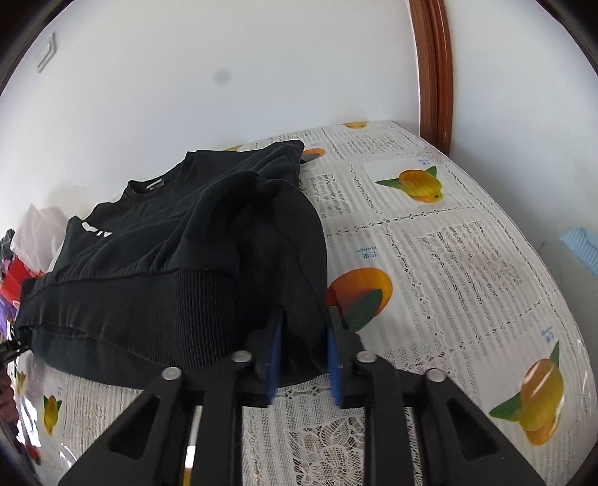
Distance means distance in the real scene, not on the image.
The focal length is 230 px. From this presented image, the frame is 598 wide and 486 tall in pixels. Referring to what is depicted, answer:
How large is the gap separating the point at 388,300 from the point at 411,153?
232 mm

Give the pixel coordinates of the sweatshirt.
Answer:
(179,254)

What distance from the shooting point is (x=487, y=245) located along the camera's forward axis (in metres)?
0.156

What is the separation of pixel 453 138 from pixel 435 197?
0.291 metres

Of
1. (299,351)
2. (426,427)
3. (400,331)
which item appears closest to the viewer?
(426,427)

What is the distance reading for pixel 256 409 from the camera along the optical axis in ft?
0.369

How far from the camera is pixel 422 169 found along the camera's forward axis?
0.243m

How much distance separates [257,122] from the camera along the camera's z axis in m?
0.381

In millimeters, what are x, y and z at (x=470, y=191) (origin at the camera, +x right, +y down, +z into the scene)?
(189, -71, 205)

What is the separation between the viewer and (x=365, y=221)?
0.654 ft

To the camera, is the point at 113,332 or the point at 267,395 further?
the point at 113,332

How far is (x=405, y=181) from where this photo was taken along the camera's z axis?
0.232m

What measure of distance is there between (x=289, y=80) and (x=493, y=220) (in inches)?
15.24

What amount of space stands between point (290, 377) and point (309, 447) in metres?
0.045

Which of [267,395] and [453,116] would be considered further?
[453,116]

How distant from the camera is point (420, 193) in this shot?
214 millimetres

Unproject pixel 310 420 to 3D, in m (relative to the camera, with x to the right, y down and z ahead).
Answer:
(0.003, 0.093, 0.105)

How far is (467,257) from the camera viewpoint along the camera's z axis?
0.154 meters
